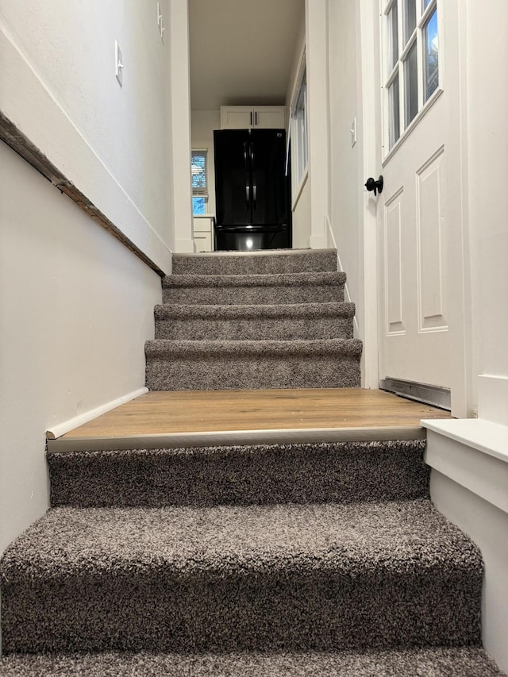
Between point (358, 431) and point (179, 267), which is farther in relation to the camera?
point (179, 267)

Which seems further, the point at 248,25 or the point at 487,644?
the point at 248,25

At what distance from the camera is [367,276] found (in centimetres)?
175

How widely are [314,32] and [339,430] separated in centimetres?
300

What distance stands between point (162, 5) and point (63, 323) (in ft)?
7.97

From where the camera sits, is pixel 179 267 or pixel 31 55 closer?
pixel 31 55

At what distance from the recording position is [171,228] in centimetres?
252

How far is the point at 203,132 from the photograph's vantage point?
5605 mm

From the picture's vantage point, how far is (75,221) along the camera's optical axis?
100 cm

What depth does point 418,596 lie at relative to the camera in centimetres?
70

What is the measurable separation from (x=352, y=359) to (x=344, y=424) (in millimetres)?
852

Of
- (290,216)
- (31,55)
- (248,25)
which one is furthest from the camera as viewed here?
(290,216)

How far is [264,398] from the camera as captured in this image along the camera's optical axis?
4.56 feet

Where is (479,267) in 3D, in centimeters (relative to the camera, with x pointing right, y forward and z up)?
(53, 94, 17)

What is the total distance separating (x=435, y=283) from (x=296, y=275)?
38.3 inches

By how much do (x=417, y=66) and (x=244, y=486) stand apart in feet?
4.86

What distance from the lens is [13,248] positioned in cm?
73

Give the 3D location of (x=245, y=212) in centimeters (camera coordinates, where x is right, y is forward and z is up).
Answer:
(-11, 514, 161)

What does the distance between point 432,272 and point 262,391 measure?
74cm

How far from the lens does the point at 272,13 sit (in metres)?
3.83

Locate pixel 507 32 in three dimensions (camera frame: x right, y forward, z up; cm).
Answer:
(52, 82, 62)

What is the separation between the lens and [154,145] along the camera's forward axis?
2068 mm

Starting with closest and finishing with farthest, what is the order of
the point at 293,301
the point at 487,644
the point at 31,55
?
1. the point at 487,644
2. the point at 31,55
3. the point at 293,301
